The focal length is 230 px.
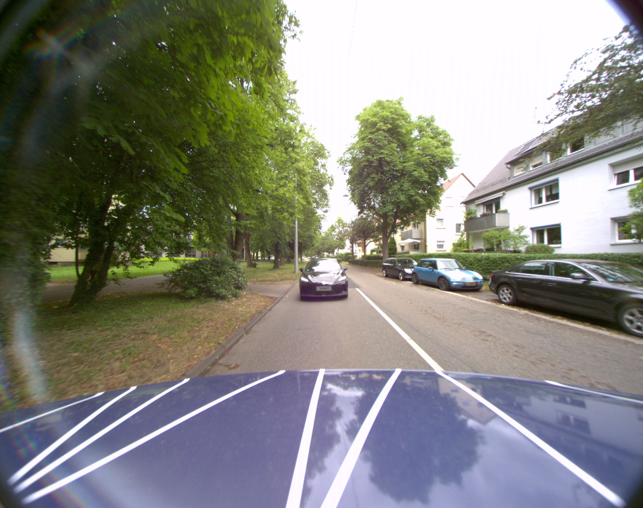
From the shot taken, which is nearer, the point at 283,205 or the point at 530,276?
the point at 530,276

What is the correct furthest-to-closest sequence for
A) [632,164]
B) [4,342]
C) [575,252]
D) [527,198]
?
[527,198], [575,252], [632,164], [4,342]

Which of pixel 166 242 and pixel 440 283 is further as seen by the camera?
pixel 440 283

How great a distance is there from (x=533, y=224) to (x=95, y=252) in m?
23.1

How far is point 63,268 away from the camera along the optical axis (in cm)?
2303

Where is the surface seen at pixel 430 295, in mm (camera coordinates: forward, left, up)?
(9344, -4461, -1610)

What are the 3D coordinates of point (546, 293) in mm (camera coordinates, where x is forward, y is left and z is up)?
(5742, -5686, -940)

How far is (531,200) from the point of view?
628 inches

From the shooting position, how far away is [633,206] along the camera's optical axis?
9529 mm

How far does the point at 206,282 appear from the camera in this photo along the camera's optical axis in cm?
760

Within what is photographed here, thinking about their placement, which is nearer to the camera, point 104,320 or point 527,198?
point 104,320

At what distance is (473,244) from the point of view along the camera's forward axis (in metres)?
18.8

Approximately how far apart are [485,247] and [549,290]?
16826 millimetres

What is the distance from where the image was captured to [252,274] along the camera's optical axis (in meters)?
19.1

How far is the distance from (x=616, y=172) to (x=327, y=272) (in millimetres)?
16159

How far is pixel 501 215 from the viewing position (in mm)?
17429

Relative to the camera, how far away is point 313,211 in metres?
37.6

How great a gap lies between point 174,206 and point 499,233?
2204 centimetres

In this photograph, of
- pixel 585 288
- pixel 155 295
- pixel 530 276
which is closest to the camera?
pixel 585 288

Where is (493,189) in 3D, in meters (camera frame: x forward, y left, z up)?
(19.06, -14.41, 5.64)

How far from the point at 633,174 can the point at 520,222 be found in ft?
18.0

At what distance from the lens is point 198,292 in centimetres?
754

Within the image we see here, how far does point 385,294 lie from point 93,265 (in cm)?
967
